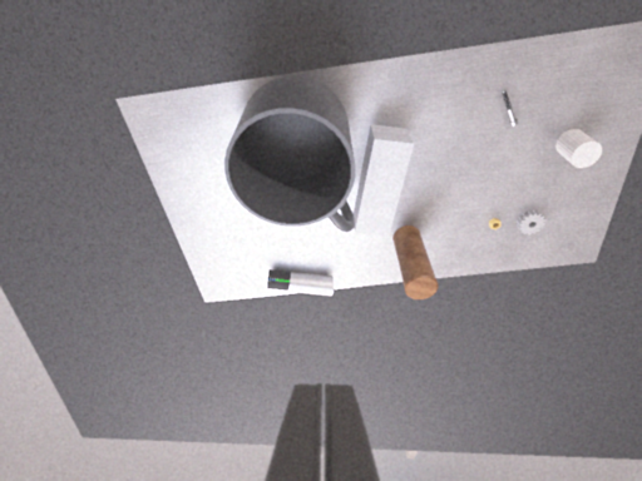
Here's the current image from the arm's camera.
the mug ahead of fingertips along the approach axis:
10 inches
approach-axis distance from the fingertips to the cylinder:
8 inches
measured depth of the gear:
15 inches
